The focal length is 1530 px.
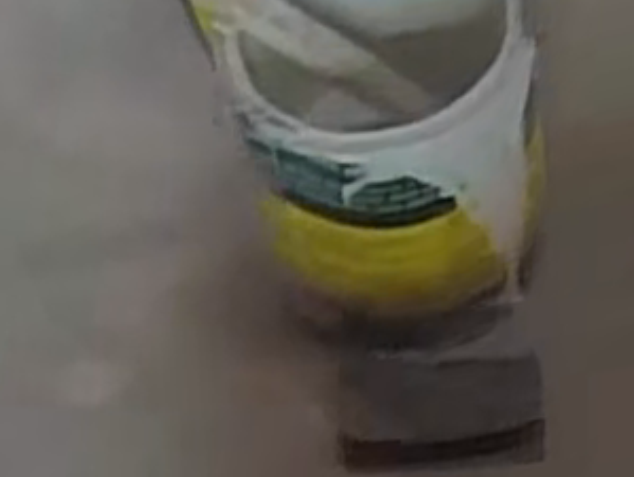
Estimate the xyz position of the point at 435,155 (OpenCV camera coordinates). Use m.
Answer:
(0.058, -0.040, 0.749)

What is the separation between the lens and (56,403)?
904 millimetres

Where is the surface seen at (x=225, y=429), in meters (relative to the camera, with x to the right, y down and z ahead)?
(-0.054, 0.113, 0.900)

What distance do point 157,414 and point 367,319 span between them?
0.454ft

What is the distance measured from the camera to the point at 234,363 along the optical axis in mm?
915

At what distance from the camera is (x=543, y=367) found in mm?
891

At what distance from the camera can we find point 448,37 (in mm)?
889

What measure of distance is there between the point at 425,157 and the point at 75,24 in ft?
1.806

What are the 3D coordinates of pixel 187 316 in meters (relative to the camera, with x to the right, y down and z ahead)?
(-0.078, 0.047, 0.923)

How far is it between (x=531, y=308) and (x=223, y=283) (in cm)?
18.5

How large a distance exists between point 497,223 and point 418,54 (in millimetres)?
130

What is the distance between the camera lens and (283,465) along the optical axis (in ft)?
2.921

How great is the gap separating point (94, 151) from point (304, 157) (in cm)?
34.9

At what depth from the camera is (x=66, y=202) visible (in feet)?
3.452

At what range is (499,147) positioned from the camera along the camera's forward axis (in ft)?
2.554

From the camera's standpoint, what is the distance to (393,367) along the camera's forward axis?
882 millimetres

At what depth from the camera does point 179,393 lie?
35.90 inches
